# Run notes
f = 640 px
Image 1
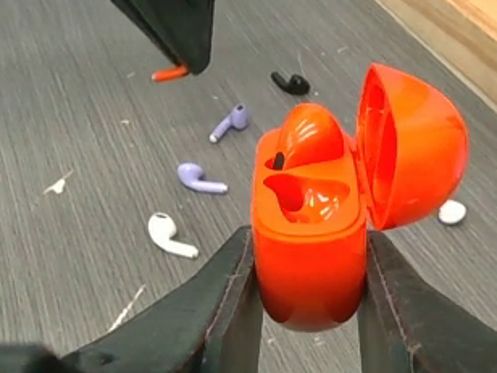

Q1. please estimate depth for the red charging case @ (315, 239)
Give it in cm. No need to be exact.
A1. approx. 10 cm

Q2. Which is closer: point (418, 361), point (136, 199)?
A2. point (418, 361)

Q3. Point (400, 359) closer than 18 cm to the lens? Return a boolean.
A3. true

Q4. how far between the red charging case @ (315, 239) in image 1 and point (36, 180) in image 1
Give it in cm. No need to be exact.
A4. approx. 32 cm

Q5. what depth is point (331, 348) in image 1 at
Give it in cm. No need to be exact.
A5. approx. 31 cm

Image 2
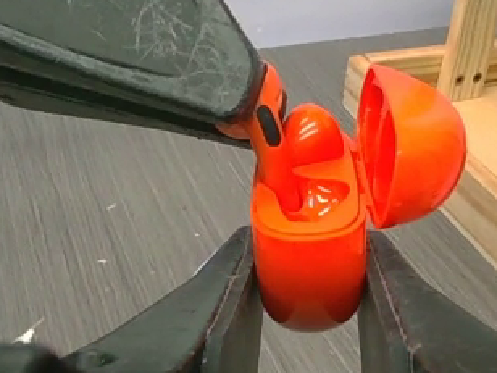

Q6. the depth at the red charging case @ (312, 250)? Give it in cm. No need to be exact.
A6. approx. 10 cm

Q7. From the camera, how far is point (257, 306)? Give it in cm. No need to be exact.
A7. approx. 13 cm

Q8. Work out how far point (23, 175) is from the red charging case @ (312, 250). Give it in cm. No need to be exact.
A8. approx. 43 cm

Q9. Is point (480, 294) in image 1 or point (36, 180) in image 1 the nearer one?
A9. point (480, 294) in image 1

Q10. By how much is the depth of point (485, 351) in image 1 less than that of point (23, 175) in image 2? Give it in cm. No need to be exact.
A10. 42 cm

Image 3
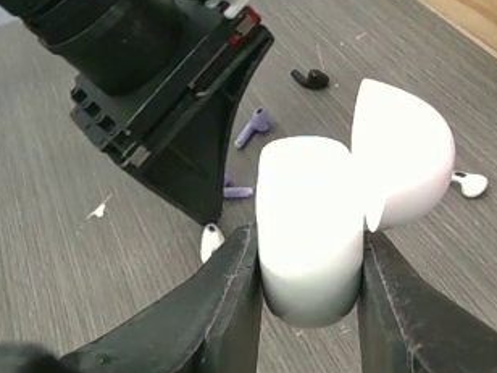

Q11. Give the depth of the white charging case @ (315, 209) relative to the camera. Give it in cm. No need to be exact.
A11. approx. 12 cm

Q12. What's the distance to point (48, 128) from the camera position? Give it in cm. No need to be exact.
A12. approx. 50 cm

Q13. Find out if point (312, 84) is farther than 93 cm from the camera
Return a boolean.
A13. false

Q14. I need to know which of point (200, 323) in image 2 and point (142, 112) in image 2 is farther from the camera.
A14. point (142, 112) in image 2

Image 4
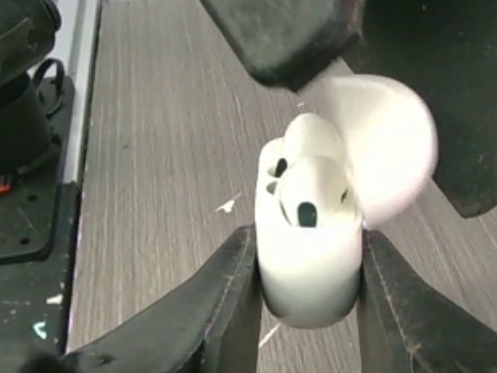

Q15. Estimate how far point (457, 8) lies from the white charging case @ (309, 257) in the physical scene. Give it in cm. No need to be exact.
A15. approx. 7 cm

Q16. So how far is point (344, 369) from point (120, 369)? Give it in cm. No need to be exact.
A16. approx. 28 cm

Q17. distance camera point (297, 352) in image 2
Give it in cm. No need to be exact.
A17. approx. 37 cm

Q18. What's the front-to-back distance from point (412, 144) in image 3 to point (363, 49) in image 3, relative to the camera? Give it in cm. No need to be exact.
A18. approx. 37 cm

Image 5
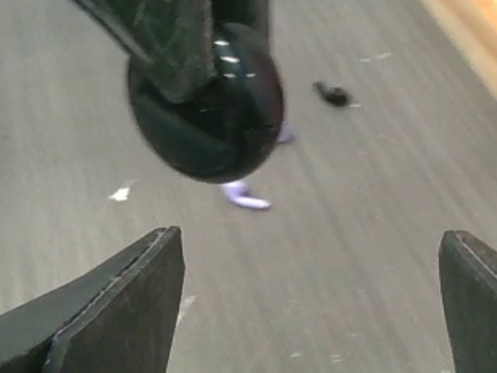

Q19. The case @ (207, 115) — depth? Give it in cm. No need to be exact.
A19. approx. 16 cm

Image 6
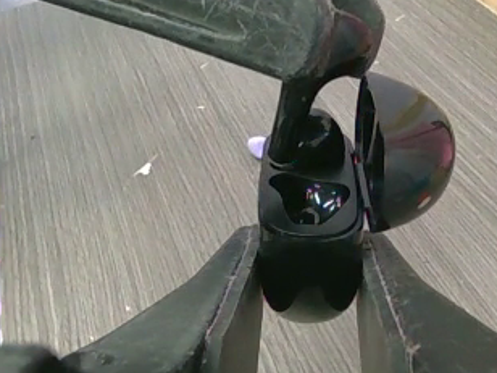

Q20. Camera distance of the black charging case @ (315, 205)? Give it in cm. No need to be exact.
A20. approx. 12 cm

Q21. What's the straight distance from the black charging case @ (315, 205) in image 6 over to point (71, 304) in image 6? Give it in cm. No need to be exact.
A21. approx. 27 cm

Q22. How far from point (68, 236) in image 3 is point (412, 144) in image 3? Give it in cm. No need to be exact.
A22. approx. 33 cm

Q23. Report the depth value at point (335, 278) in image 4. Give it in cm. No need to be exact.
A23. approx. 11 cm

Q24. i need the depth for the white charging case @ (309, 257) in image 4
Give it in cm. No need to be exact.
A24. approx. 11 cm

